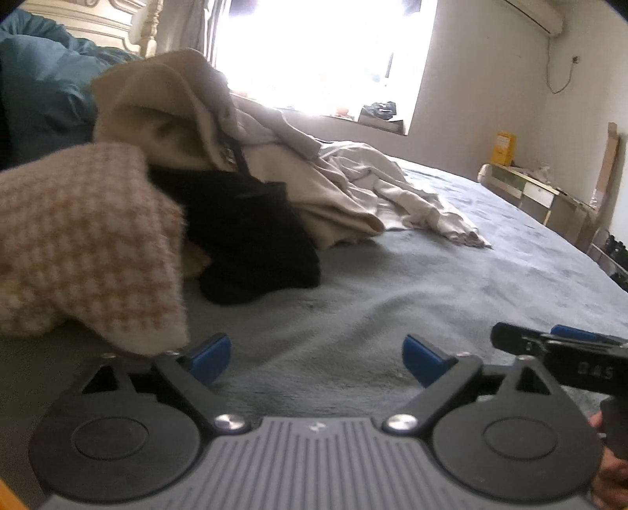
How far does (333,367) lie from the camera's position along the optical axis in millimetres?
165

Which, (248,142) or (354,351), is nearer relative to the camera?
(354,351)

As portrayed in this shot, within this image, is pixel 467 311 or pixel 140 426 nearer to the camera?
pixel 140 426

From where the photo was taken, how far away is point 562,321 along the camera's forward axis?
0.818ft

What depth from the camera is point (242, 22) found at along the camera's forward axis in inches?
63.78

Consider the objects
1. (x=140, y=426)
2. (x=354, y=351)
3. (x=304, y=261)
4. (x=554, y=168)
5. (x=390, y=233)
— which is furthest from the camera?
(x=554, y=168)

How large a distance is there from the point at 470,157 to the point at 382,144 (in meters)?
0.725

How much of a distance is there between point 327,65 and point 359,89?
0.322 m

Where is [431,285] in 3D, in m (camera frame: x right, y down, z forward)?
(0.111, 0.019, 0.266)

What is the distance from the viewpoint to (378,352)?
0.594 ft

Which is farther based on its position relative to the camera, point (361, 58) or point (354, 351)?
point (361, 58)

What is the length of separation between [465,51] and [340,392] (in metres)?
2.503

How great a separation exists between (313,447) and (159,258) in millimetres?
121

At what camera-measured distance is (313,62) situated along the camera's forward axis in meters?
1.894

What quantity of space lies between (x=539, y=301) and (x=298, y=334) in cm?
30.2

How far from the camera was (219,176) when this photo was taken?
221 millimetres

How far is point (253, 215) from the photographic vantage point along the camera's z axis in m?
0.221

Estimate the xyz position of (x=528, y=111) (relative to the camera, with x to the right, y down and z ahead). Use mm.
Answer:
(1781, -1302, 1699)

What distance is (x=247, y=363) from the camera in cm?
15.6

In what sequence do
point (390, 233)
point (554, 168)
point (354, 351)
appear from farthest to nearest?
point (554, 168) → point (390, 233) → point (354, 351)

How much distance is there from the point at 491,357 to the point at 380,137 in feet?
6.695

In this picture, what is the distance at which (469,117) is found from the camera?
1.809 meters

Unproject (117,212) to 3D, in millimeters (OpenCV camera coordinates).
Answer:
(-100, -27, 120)
